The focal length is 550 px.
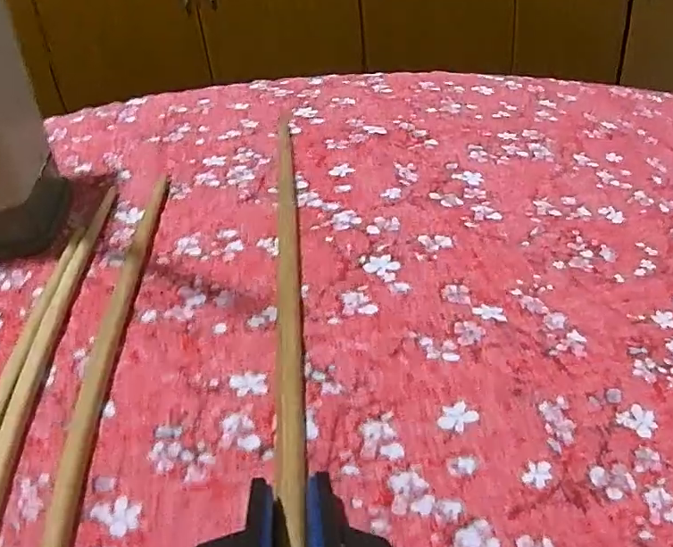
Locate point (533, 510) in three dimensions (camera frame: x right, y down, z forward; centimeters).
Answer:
(5.0, 5.6, 12.0)

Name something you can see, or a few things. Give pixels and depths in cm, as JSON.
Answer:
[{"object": "tablecloth", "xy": [603, 335], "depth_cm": 16.5}]

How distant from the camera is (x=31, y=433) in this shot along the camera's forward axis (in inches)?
5.41

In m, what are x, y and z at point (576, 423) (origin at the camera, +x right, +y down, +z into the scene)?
(0.068, 0.039, 0.139)

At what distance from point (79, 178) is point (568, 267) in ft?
0.72

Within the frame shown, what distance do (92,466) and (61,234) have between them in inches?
4.72

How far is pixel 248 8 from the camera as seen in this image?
1.18m

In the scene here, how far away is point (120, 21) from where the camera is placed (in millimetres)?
1122

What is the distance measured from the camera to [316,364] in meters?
0.16

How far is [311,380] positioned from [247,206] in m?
0.09

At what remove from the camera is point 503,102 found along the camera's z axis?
0.30 metres

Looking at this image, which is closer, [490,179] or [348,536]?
[348,536]

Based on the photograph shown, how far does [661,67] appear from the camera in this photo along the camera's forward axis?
1.44 metres

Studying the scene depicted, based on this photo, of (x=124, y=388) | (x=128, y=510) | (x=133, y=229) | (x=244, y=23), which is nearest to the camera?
(x=128, y=510)

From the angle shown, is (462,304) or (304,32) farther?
(304,32)

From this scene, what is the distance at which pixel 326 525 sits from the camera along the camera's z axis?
0.09m

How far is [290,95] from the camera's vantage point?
11.93 inches

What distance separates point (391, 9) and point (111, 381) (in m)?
1.31
